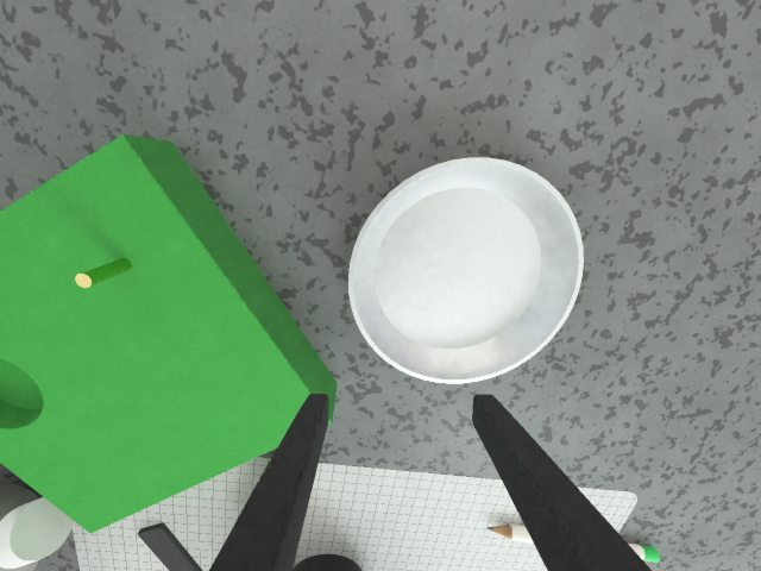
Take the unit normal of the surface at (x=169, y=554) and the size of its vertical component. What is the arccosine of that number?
0°.
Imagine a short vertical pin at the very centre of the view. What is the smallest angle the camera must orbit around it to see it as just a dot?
20°.
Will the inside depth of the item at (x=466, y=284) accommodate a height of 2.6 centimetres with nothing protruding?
No.
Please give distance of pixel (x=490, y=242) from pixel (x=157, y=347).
16.8 centimetres.
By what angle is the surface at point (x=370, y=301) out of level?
47°.
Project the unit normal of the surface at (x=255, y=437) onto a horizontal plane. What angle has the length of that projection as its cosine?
90°.
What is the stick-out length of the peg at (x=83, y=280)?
2.1 centimetres.
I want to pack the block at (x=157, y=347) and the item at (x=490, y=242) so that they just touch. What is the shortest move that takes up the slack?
3.4 centimetres.
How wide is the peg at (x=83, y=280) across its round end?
0.5 centimetres.
